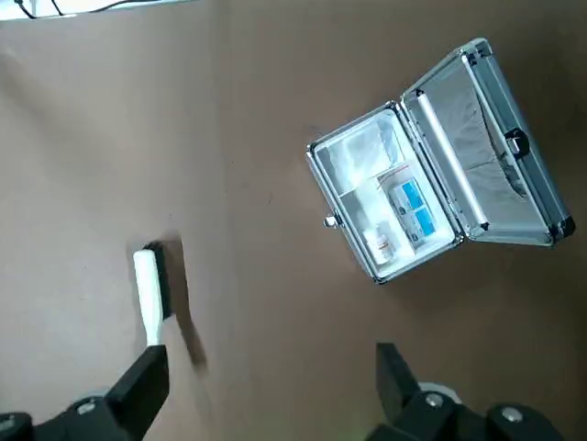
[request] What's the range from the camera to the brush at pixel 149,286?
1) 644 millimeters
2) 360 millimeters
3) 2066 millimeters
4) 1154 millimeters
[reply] 1) 644 millimeters
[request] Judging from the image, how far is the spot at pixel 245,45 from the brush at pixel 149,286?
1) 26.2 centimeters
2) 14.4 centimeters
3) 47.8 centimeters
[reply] 3) 47.8 centimeters
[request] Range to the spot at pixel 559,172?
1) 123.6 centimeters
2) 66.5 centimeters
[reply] 2) 66.5 centimeters
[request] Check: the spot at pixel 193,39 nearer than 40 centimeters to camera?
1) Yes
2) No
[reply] 2) No
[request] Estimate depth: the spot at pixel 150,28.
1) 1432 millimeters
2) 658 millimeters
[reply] 2) 658 millimeters
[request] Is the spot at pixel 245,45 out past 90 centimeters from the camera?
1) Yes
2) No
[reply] 2) No
